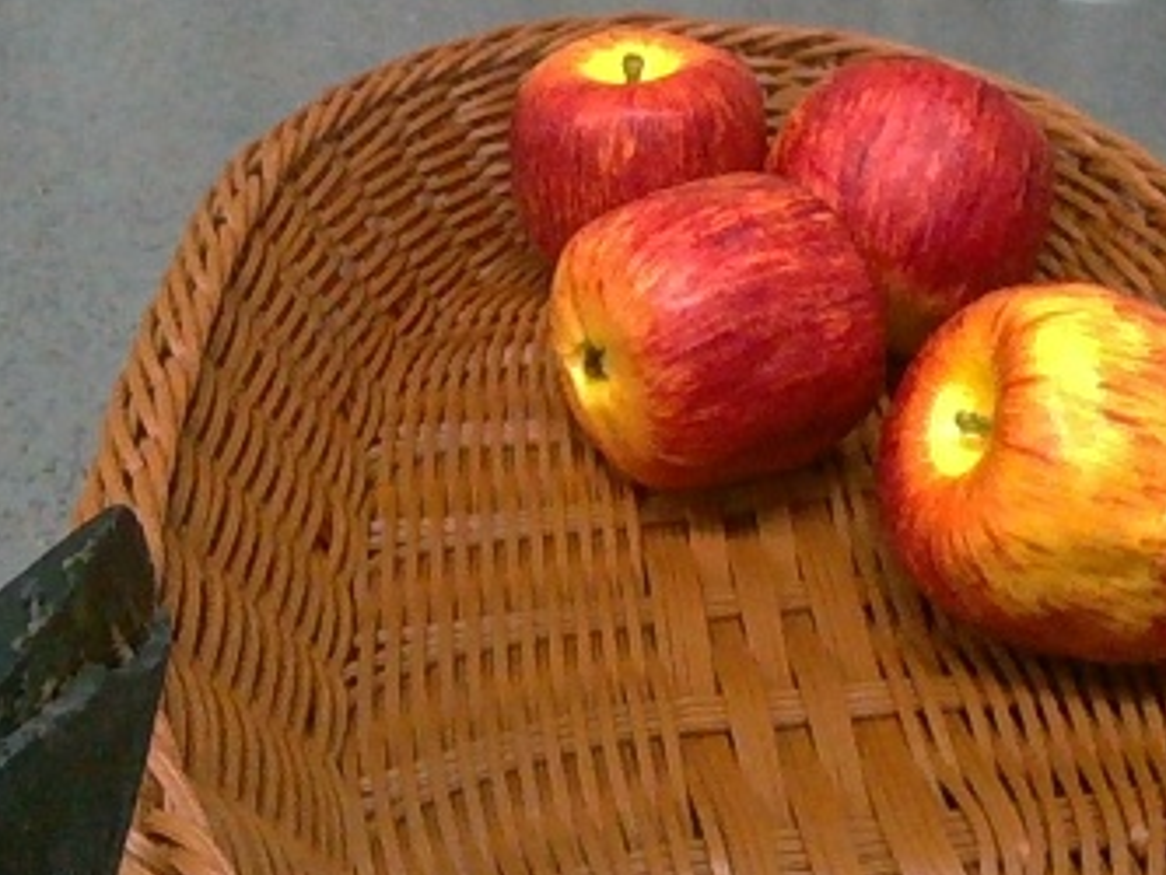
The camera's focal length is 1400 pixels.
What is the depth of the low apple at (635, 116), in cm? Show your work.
Actual size ≈ 6.6 cm
Opposite edges: (511, 171), (748, 67)
Size in the image = √((748 - 511)² + (171 - 67)²) = 259 px
Distance from the camera = focal length · actual size / size in the image = 1400 · 6.6 / 259 = 35.7 cm
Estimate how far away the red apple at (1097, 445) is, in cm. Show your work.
Actual size ≈ 6.7 cm
Opposite edges: (1030, 650), (1146, 301)
Size in the image = √((1146 - 1030)² + (650 - 301)²) = 368 px
Distance from the camera = focal length · actual size / size in the image = 1400 · 6.7 / 368 = 25.5 cm
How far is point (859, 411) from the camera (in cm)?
29.4
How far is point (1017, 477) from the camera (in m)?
0.24
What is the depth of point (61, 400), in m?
0.36
